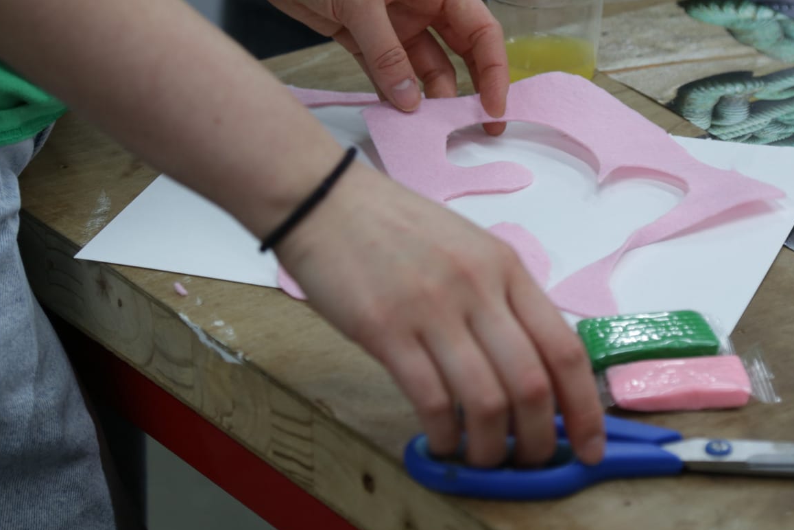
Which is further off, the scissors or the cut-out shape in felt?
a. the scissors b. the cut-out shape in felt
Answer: b
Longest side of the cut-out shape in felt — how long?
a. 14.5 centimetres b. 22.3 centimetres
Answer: b
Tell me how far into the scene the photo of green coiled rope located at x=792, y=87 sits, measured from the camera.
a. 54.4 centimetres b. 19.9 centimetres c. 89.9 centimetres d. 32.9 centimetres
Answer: c
